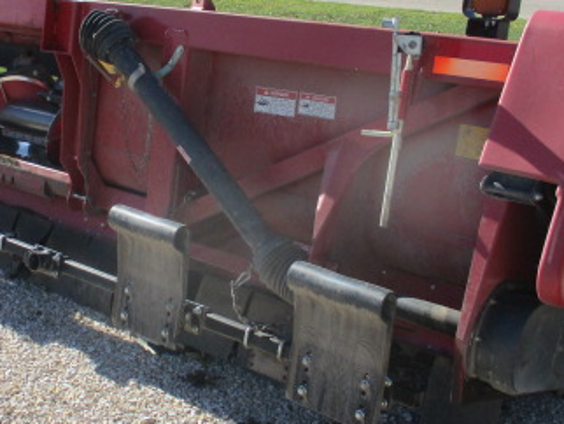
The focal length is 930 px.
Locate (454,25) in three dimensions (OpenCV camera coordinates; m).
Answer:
(2.17, -2.36, 11.93)

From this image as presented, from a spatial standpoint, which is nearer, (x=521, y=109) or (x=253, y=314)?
(x=521, y=109)

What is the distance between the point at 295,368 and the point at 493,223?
2.45 feet

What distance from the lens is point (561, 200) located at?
8.14ft

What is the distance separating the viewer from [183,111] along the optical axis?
337 cm

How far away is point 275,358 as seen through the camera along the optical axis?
3.02 metres

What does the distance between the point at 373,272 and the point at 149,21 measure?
1308 mm

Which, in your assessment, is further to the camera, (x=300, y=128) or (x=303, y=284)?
(x=300, y=128)

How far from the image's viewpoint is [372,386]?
9.07 feet

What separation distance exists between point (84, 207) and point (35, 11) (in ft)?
2.88

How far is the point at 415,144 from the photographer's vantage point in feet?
10.1

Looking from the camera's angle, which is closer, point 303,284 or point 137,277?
point 303,284

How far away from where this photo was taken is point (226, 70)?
3.60 metres

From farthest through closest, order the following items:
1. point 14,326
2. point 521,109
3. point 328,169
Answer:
point 14,326 → point 328,169 → point 521,109

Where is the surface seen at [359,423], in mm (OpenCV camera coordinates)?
(222, 613, 2777)

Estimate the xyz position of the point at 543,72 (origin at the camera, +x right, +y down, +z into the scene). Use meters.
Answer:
(0.71, -0.38, 2.59)

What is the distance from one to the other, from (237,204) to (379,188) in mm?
518

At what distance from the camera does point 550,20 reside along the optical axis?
2634 mm

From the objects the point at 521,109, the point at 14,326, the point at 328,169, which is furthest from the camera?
the point at 14,326

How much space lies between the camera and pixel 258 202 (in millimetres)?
3584

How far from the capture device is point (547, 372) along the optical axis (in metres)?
2.83

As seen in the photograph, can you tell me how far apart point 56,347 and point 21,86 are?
63.4 inches

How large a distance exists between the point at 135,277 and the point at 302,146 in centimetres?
79
